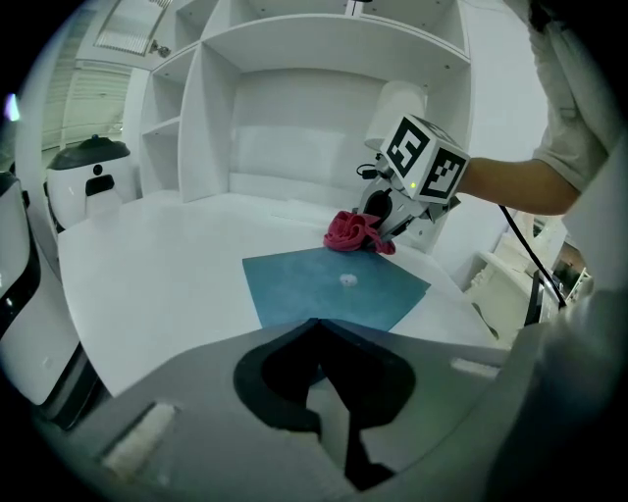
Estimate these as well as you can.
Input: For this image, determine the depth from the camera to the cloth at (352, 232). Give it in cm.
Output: 20.2
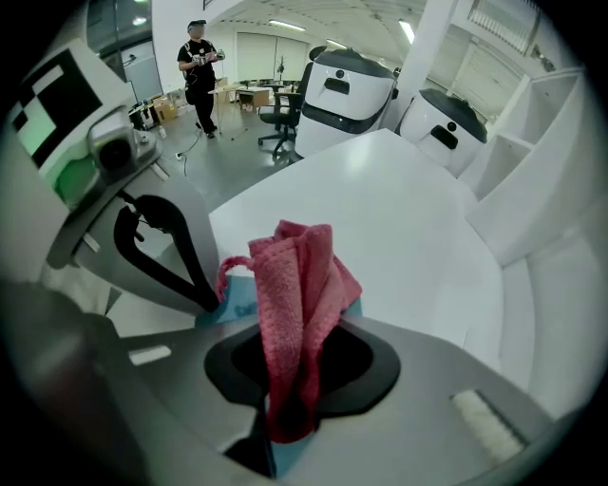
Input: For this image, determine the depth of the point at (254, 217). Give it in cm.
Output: 15.9
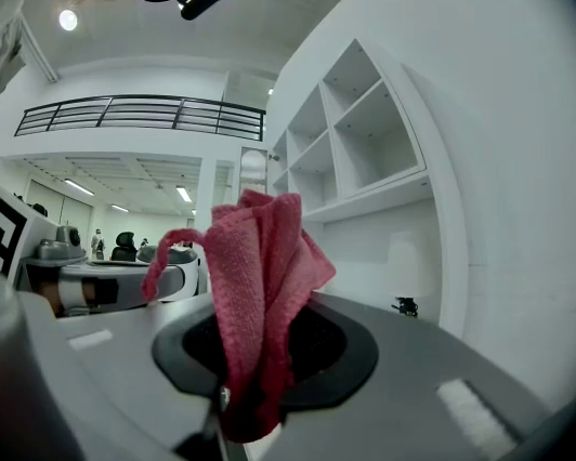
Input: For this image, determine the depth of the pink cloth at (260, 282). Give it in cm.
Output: 7.5
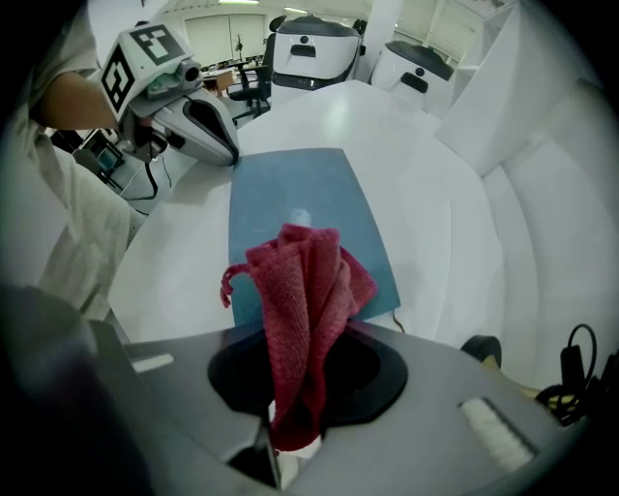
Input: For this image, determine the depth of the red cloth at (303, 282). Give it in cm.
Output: 8.0
